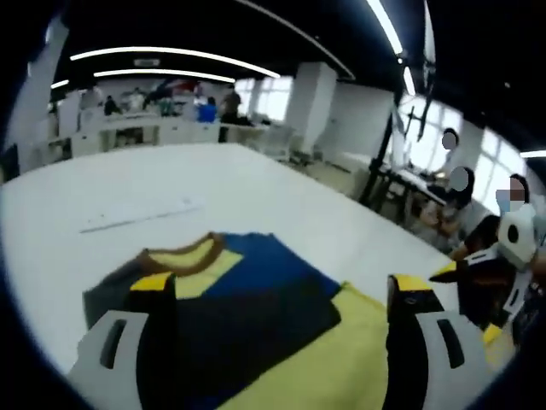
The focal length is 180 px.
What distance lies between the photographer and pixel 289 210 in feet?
1.416

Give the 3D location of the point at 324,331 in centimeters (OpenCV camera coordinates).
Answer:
(5.3, 15.5, 16.9)

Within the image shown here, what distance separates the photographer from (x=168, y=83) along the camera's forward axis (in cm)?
406.7

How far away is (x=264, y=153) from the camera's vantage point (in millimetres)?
2411

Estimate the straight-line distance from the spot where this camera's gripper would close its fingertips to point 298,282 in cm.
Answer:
12.7

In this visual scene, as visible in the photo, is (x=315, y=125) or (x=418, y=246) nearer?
(x=418, y=246)

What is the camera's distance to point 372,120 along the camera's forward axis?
12.517 feet

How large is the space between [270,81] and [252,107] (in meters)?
1.084

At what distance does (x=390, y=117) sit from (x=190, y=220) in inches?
31.65

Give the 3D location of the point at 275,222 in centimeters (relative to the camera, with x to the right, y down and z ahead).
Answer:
(-1.0, 4.4, 37.0)

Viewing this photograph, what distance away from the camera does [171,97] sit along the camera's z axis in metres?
4.179

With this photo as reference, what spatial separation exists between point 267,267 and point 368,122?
475.7 centimetres

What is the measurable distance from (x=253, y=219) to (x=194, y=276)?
7.25 inches

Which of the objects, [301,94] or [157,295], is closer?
[157,295]

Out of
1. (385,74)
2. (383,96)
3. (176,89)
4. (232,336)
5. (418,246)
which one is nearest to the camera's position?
(232,336)

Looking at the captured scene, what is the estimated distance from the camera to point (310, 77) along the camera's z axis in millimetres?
3666

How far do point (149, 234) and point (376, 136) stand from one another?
4.744 meters

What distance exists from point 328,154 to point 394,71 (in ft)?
9.325

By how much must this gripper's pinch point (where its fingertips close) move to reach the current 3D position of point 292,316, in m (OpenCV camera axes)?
(0.017, 0.085, 0.057)

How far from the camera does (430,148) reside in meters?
2.950

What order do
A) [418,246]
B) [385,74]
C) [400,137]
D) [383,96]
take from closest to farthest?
[418,246] → [400,137] → [385,74] → [383,96]

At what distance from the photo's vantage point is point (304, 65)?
12.103 ft

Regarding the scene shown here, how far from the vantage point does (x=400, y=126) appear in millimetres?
607

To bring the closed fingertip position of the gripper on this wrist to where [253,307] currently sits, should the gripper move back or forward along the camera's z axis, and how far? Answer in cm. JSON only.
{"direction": "forward", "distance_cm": 6.0}

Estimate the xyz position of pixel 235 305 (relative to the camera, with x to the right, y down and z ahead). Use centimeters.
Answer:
(-5.2, 12.0, 18.0)

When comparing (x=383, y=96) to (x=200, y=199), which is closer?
(x=200, y=199)

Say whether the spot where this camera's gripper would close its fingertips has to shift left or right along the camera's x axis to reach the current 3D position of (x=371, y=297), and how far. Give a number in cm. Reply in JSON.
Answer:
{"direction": "right", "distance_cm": 14.2}
